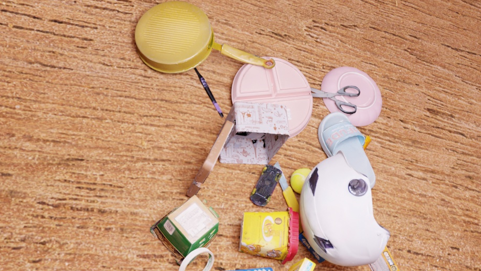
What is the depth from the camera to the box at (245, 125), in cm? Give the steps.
Edge pixels: (242, 101), (191, 196)
Physical span across the view ~ 24.5 cm
Apparent span = sqrt((242 - 191)**2 + (196 - 101)**2) = 108 px
Focal length ~ 480 px
Distance = focal length * physical span / apparent span = 480 * 24.5 / 108 = 108.9 cm
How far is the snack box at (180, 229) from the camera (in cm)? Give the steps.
Edge pixels: (165, 246), (213, 209)
Physical span across the view ~ 12.9 cm
Apparent span = sqrt((213 - 165)**2 + (246 - 209)**2) = 61 px
Distance = focal length * physical span / apparent span = 480 * 12.9 / 61 = 101.5 cm
